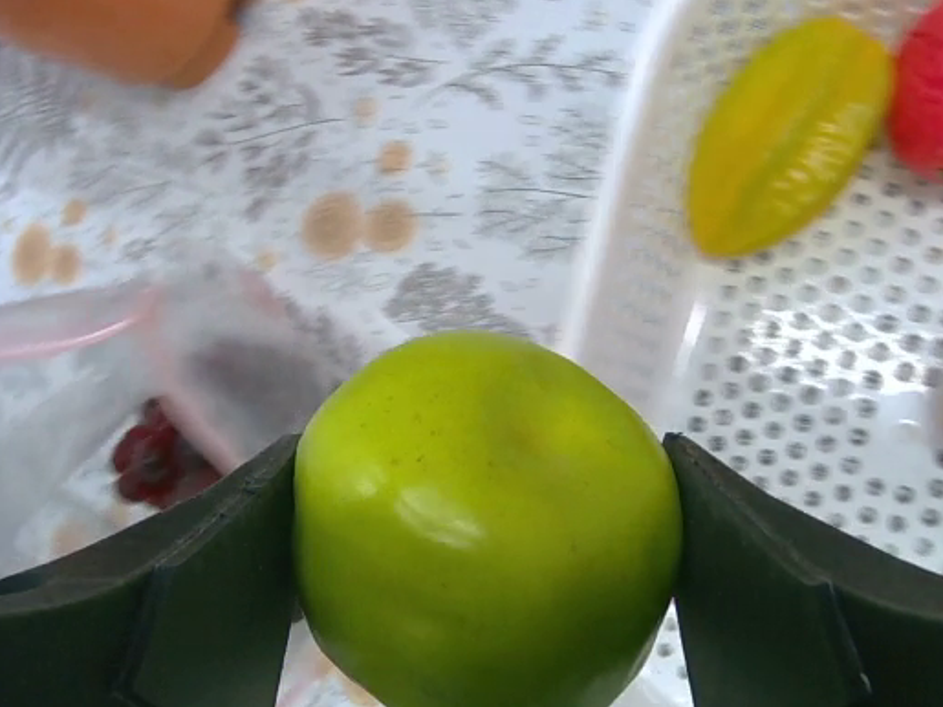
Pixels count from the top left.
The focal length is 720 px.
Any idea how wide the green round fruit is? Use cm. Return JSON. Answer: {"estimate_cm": 6.8}
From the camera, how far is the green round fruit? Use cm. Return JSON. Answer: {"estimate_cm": 10.4}
